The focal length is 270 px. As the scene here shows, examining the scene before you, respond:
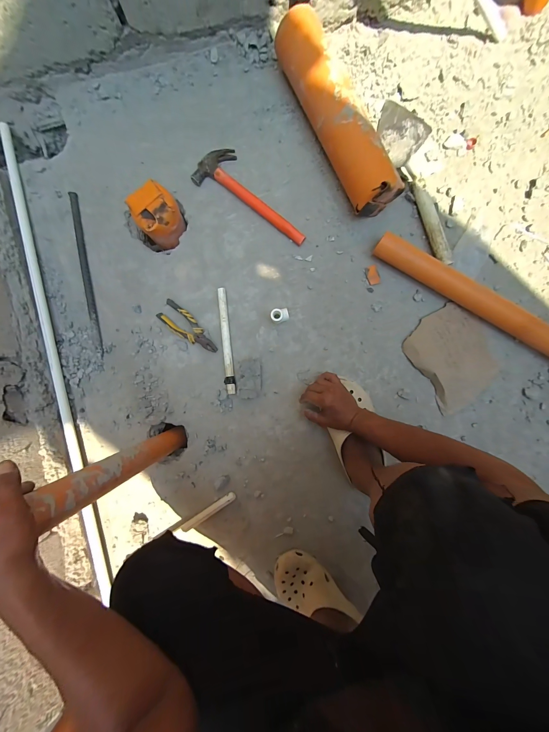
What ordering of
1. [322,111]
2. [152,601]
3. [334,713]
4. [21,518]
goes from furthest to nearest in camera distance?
[322,111]
[152,601]
[21,518]
[334,713]

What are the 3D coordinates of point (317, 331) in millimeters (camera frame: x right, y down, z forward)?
(110, -86, 674)

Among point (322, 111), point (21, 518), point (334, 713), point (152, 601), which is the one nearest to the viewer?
point (334, 713)

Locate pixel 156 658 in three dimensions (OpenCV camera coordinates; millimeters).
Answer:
(-150, 371, 338)

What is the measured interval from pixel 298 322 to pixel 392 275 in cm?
25.2

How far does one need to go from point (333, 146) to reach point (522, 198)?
1.512 ft

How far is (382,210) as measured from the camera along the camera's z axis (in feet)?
2.11

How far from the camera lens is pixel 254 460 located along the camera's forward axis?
676 millimetres

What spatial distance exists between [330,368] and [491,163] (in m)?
0.62

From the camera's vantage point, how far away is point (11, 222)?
65.5 cm

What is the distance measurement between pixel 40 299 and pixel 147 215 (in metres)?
0.35

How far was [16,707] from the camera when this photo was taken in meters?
0.48

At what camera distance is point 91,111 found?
2.227ft

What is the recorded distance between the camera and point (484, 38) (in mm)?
629

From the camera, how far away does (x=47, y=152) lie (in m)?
0.74

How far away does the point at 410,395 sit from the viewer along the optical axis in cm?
65.1

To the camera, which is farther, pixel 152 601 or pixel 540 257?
pixel 540 257

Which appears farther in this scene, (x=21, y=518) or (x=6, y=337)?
(x=6, y=337)

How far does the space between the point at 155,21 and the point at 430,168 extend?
0.70 m

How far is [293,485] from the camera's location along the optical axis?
676 mm

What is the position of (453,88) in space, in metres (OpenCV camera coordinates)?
(0.426, -0.662, 0.633)

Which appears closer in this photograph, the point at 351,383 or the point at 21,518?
the point at 21,518

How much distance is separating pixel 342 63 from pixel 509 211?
1.777ft
